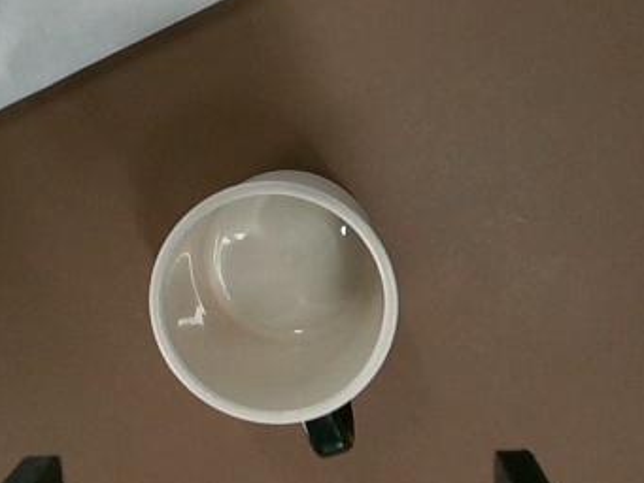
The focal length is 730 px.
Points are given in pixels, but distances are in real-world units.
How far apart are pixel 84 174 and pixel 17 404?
0.126 m

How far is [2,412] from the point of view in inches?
15.07

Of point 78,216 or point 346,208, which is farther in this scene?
point 78,216

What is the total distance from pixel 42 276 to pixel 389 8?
8.49 inches

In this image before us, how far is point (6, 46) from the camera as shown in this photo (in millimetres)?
344

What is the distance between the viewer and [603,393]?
0.369 metres

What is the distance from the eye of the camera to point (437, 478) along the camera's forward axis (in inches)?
15.00

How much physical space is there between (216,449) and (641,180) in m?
0.251

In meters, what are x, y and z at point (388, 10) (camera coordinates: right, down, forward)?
(0.031, -0.109, 0.337)

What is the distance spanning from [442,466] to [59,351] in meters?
0.204

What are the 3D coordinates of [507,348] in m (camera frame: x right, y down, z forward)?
(0.092, 0.053, 0.367)

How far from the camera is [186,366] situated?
11.33 inches

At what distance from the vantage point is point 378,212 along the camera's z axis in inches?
14.01

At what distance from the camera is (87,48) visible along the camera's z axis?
0.343 metres

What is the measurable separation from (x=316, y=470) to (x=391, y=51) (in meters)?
0.215

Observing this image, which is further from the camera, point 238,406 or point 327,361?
point 327,361

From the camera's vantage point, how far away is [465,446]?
377 mm

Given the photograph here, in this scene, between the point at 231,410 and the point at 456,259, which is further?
the point at 456,259

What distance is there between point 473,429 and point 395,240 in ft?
0.346

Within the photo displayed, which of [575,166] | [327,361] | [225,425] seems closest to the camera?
[327,361]

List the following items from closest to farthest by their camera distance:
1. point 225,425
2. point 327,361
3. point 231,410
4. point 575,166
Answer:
1. point 231,410
2. point 327,361
3. point 575,166
4. point 225,425

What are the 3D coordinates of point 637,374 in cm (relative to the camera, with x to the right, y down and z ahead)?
(15.8, 6.6, 36.7)

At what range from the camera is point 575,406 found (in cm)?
37.1
